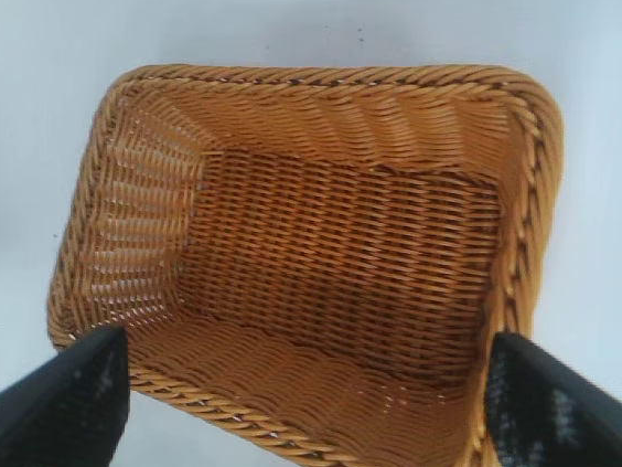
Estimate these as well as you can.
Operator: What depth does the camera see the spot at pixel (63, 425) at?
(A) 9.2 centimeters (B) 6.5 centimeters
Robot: (A) 9.2 centimeters
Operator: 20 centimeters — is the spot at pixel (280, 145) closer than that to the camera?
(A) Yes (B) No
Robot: (B) No
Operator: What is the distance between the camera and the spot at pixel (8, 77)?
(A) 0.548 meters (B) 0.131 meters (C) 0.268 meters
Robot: (A) 0.548 meters
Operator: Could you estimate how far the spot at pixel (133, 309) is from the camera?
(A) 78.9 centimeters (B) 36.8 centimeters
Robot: (B) 36.8 centimeters
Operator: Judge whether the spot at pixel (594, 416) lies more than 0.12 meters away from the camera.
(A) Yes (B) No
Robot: (B) No
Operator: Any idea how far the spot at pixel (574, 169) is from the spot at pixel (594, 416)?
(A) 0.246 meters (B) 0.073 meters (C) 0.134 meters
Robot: (A) 0.246 meters
